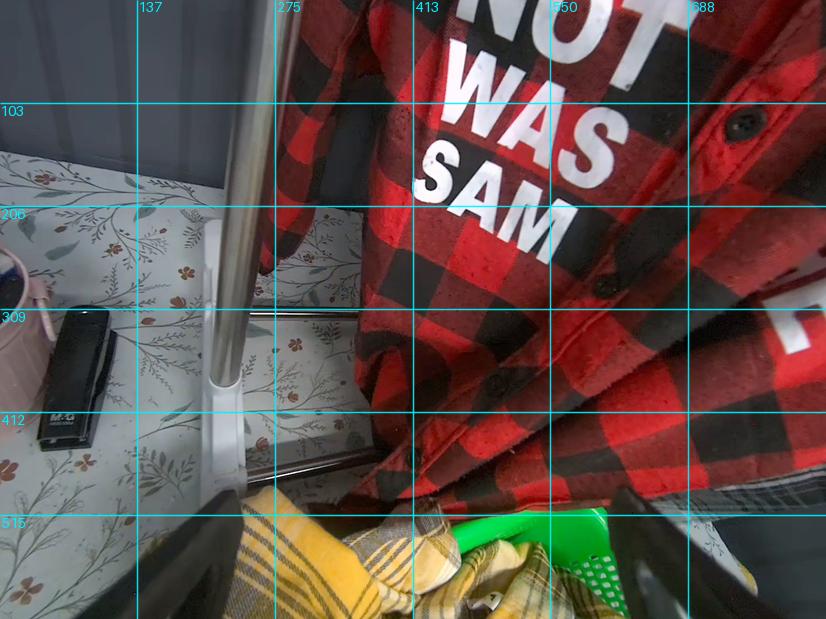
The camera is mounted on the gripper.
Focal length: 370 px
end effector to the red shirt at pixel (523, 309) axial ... 15.8 cm
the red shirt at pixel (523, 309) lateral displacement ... right by 6.9 cm
